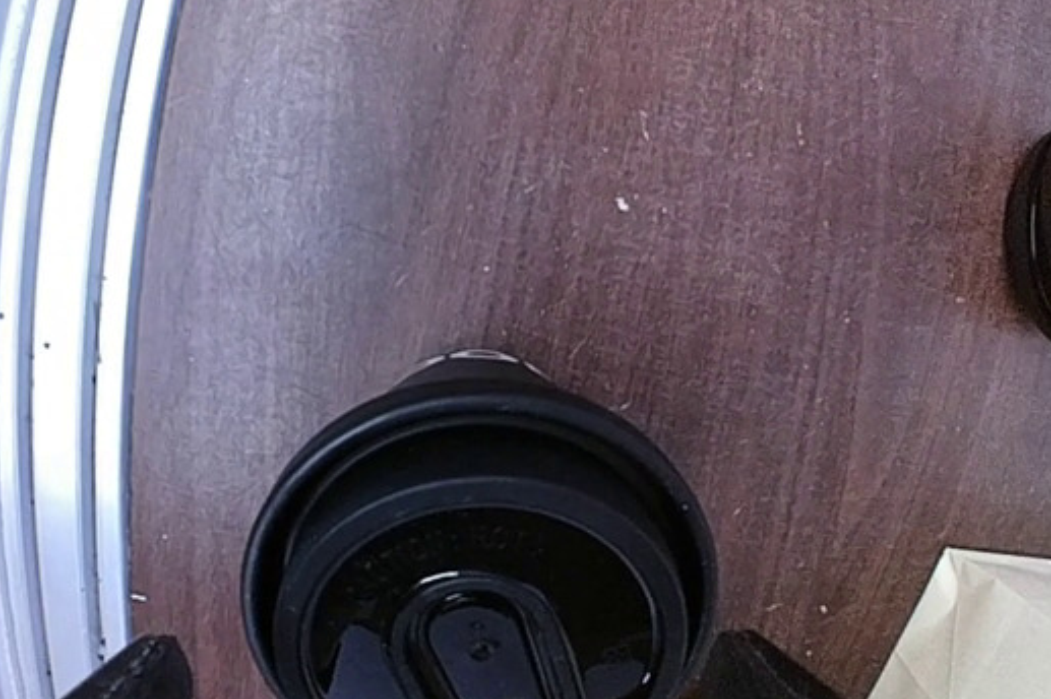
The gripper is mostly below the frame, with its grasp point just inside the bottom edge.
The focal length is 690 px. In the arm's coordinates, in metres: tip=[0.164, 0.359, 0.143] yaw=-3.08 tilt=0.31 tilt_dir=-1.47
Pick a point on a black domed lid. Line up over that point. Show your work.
Black domed lid: pixel (480, 614)
Spot straight below the gripper: (446, 643)
Offset right in the picture ≈ 0.005 m
Offset up in the picture ≈ 0.007 m
Picture right, in the arm's axes = (cos(yaw), sin(yaw)) = (cos(-3.08), sin(-3.08)) = (-0.998, -0.062)
Picture up, in the arm's axes = (-sin(yaw), cos(yaw)) = (0.062, -0.998)
Move = offset right * picture right + offset up * picture up = 0.005 * (-0.998, -0.062) + 0.007 * (0.062, -0.998) = (-0.005, -0.007) m
New position = tip + move = (0.164, 0.359) + (-0.005, -0.007) = (0.159, 0.352) m
Length of the move = sqrt((-0.005)^2 + (-0.007)^2) = 0.009 m
Lined up to begin with (within 0.02 m)? 0.009 < 0.02, so yes
